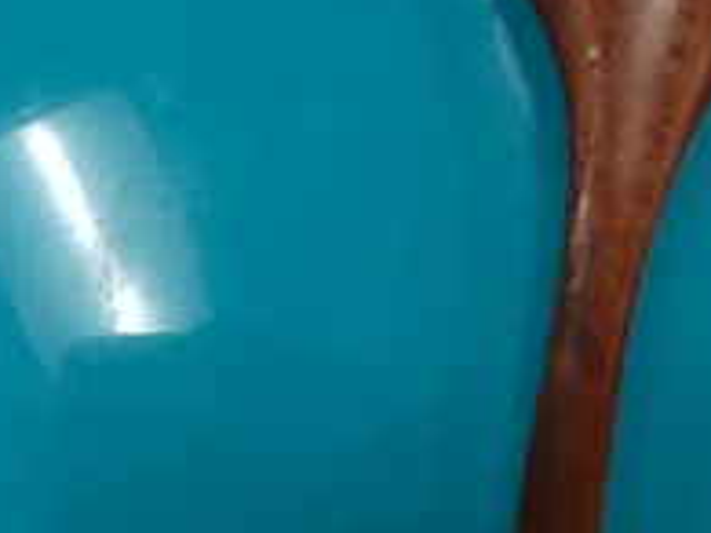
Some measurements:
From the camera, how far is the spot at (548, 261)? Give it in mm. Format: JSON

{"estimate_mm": 127}

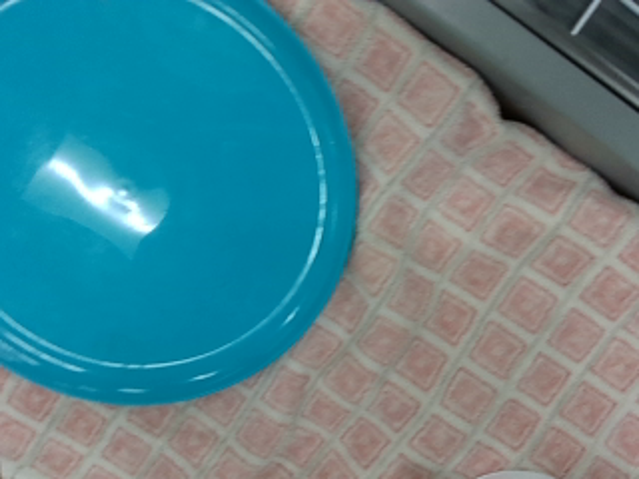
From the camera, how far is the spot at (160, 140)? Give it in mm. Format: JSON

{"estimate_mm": 232}

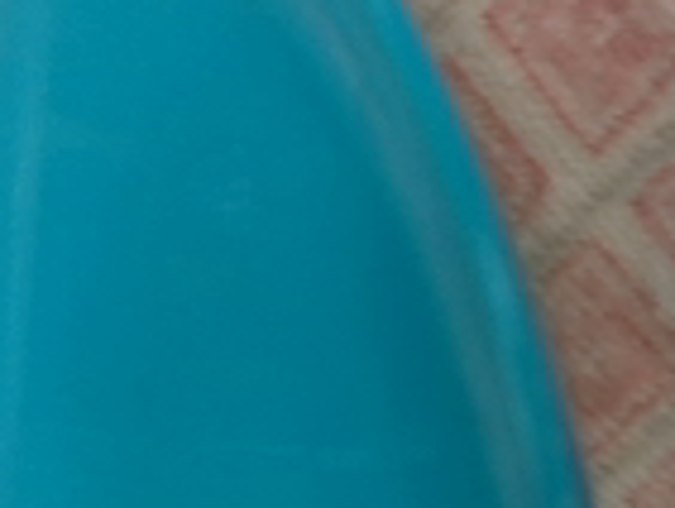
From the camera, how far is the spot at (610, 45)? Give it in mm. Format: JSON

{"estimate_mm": 138}

